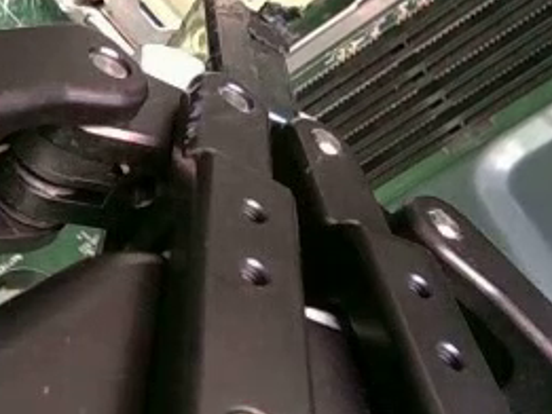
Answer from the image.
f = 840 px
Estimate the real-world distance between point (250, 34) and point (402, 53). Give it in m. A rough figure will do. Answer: About 0.08 m
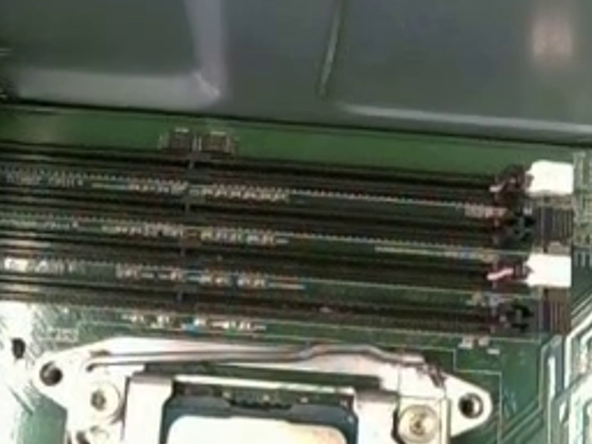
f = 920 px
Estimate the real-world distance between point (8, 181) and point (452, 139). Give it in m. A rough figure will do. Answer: About 0.10 m
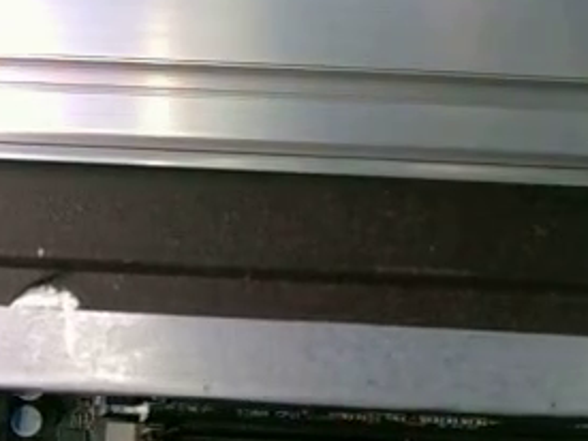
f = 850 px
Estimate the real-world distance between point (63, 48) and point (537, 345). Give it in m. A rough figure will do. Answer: About 0.22 m
